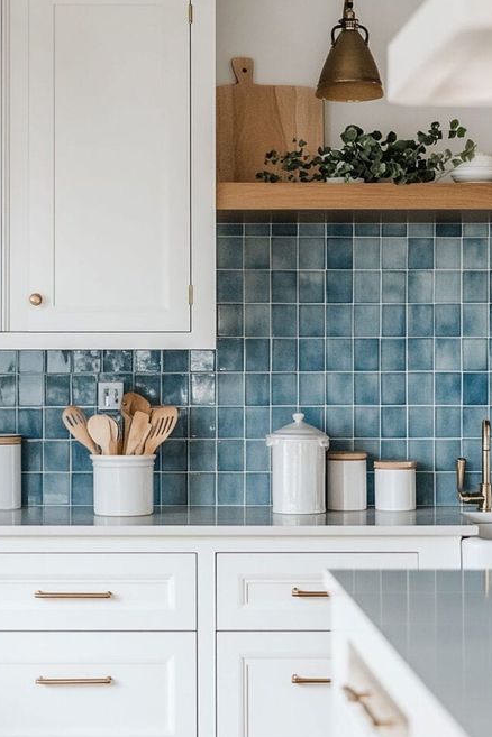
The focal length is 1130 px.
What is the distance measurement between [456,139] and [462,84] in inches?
78.0

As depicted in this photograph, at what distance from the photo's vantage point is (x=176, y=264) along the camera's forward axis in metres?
3.08

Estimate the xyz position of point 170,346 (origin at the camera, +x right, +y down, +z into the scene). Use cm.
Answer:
(-21, -6, 309)

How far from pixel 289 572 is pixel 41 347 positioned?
2.96 feet

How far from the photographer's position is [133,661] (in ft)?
9.49

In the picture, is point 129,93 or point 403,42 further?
point 129,93

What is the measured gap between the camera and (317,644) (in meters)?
2.90

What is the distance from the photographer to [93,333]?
309 cm

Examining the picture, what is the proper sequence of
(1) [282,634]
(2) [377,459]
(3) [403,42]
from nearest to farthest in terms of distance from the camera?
1. (3) [403,42]
2. (1) [282,634]
3. (2) [377,459]

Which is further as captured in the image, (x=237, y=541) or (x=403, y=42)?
(x=237, y=541)

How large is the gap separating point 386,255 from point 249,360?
52 cm

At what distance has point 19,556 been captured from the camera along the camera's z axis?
9.52ft

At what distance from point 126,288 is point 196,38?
707 millimetres

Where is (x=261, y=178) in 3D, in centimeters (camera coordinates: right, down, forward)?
(4, -55, 330)

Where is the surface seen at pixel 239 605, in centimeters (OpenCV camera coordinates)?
(-2, 61, 290)

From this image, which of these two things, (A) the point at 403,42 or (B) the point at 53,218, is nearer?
(A) the point at 403,42

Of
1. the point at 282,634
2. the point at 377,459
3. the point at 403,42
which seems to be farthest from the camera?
the point at 377,459

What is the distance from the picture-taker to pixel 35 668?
9.46 ft

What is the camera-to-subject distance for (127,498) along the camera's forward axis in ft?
10.2

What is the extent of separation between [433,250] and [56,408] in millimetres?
1234

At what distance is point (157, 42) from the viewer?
121 inches

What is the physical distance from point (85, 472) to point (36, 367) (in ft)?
1.15

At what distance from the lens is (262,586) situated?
291 cm
